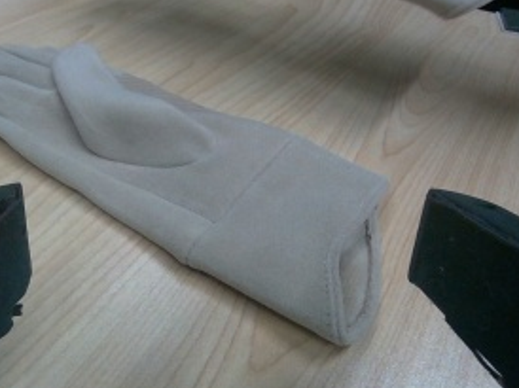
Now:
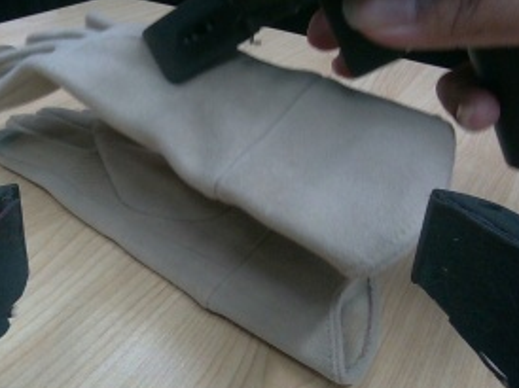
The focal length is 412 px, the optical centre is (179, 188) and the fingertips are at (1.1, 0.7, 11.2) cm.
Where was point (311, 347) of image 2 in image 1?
[306, 304]
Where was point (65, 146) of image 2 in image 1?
[22, 88]
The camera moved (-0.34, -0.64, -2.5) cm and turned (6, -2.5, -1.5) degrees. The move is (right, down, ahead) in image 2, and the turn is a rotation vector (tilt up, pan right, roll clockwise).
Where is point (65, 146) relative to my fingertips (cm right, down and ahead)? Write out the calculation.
Match in image 1: (22, 88)
Lens distortion: small
Without the rotation = (22, 88) rotated by (-6, 2.5, 1.5) degrees = (47, 130)
Shift in x = 47 − 65 = -18 px
Pixels from centre = 47 − 179 = -132 px
Depth = (focal length × move right − pixels from centre × move ahead) ÷ shift = (412 × (-0.34) − (-132) × (-2.5)) ÷ (-18) = (-140.08 − 330) ÷ (-18) = -470.08 ÷ (-18) = 26.1 cm
Right of the camera = (x − centre x) × depth ÷ focal length = (65 − 179) × 26.1 ÷ 412 = -7.2 cm
Down from the camera = (y − centre y) × depth ÷ focal length = (146 − 188) × 26.1 ÷ 412 = -2.7 cm
From the fingertips = (right, down, depth) − fingertips = (-7.2, -2.7, 26.1) − (1.1, 0.7, 11.2) = (-8.3, -3.4, 14.9) cm
Between the fingers? no
